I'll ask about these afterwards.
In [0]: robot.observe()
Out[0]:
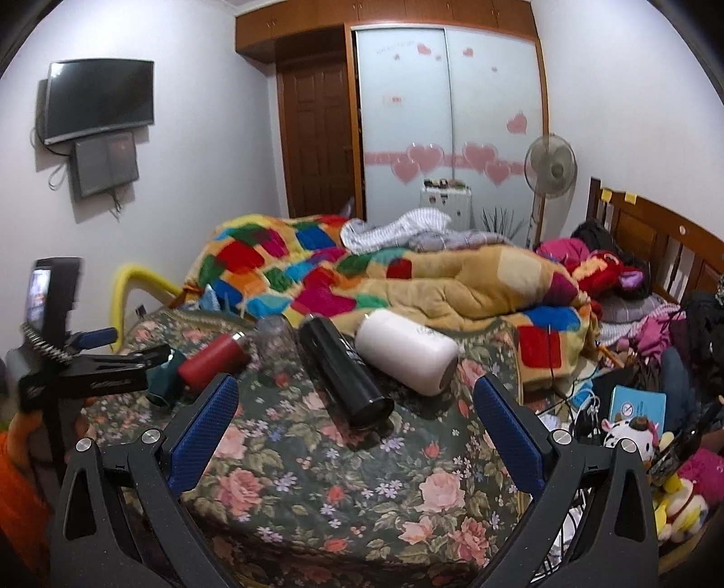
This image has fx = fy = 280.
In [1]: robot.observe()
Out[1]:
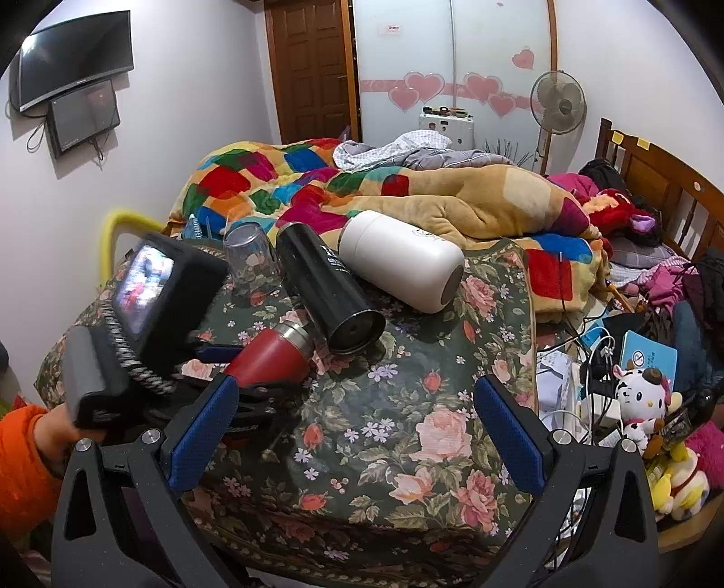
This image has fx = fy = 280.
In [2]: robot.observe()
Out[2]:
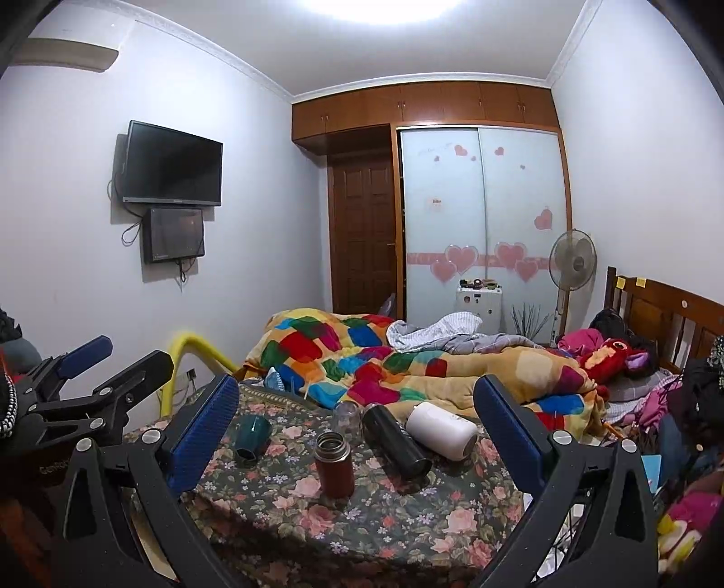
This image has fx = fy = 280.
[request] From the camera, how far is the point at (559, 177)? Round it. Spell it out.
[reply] One hundred seventy-eight centimetres.
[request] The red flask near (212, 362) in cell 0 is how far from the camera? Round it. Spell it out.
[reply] Forty centimetres.
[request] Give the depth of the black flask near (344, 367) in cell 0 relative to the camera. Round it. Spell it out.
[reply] Thirty-five centimetres.
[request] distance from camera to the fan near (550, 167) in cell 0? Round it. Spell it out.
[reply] One hundred twenty-eight centimetres.
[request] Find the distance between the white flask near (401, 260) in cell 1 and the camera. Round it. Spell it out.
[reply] Twenty-nine centimetres.
